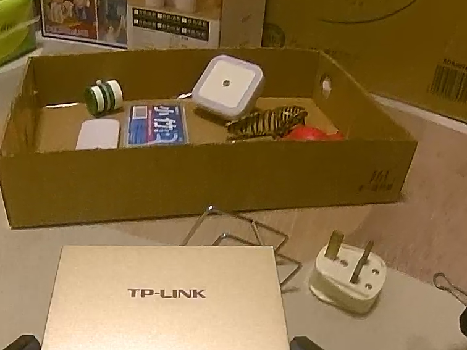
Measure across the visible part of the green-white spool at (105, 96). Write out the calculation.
Actual size ≈ 4.1 cm
Opposite edges: (85, 101), (122, 93)
Apparent size = √((122 - 85)² + (101 - 93)²) = 38 px
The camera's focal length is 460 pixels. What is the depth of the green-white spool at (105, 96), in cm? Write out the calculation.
Distance from the camera = focal length · actual size / apparent size = 460 · 4.1 / 38 = 49.6 cm
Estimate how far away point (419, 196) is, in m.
0.391
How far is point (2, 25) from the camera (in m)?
0.573
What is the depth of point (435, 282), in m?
0.310
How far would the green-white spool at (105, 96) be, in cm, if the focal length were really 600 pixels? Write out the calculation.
Distance from the camera = focal length · actual size / apparent size = 600 · 4.1 / 38 = 64.7 cm
